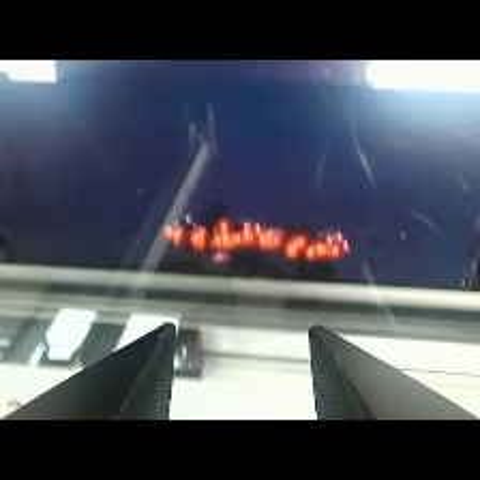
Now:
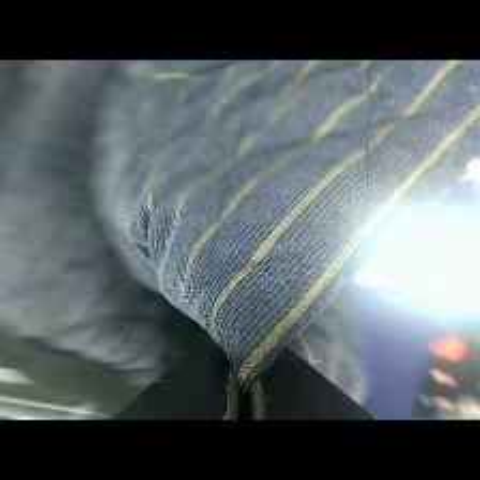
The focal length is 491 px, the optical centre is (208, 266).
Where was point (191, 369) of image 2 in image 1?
on the gripper
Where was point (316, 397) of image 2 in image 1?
on the gripper
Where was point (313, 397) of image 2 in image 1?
on the gripper
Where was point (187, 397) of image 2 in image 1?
on the gripper
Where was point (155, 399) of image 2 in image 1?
on the gripper
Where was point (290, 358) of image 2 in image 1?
on the gripper
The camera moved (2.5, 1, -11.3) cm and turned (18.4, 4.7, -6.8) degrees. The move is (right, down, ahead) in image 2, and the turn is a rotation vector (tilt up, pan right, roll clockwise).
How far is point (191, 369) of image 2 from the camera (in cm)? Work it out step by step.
In image 1: it moves with the camera, so can't triangulate
Estimated depth ≈ 12.3 cm
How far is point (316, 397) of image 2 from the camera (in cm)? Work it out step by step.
In image 1: it moves with the camera, so can't triangulate
Estimated depth ≈ 10.8 cm
